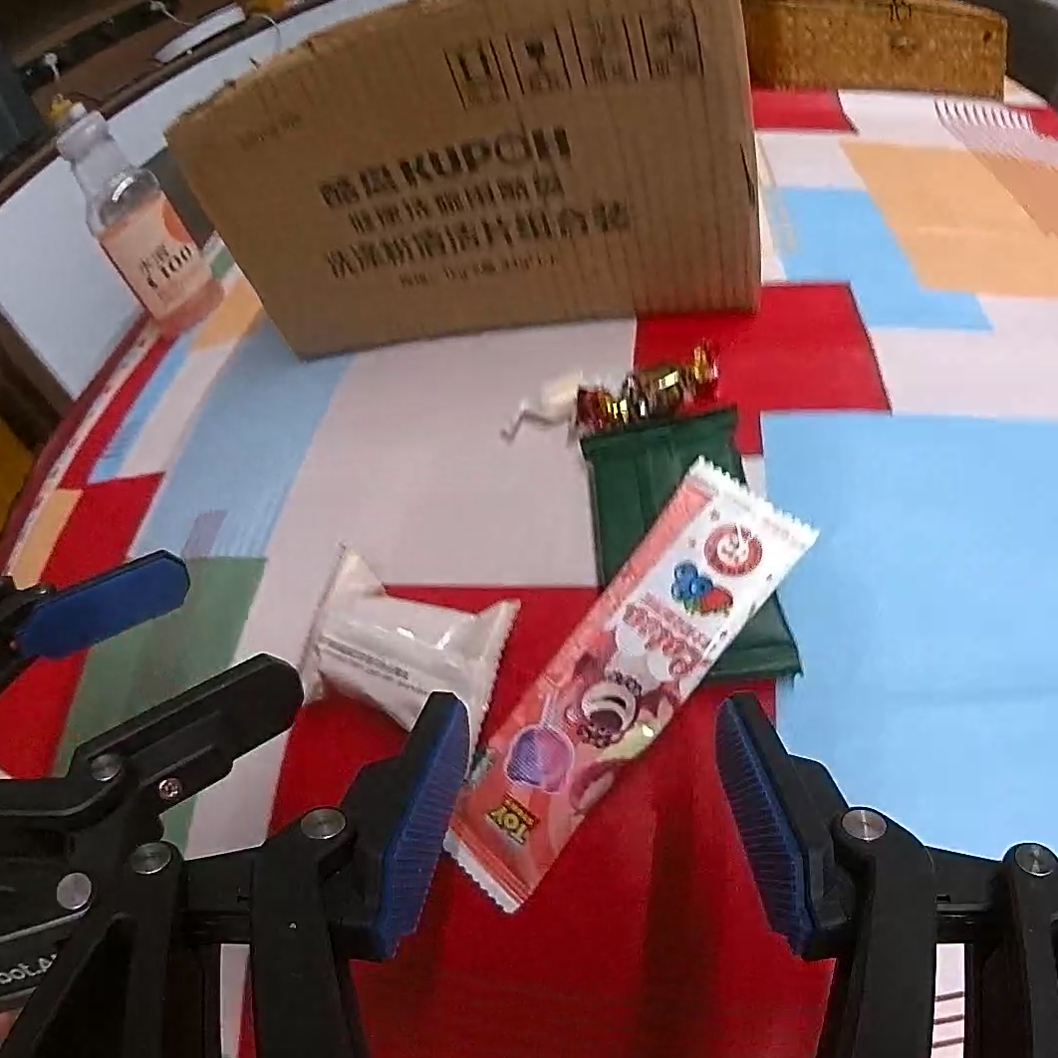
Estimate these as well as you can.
### If the gripper drifted off the white packet near column 381, row 648 and ended up over the dark green packet near column 641, row 463, which way did it drift, right or left?
Right.

### If the image were spun half a turn in its own plane, would the dark green packet near column 641, row 463 lie to the left or right of the white packet near column 381, row 648?
Left.

### If you stood opposite the camera facing the lens, which side is the wicker box near column 812, row 36 on, right or left?
Left.

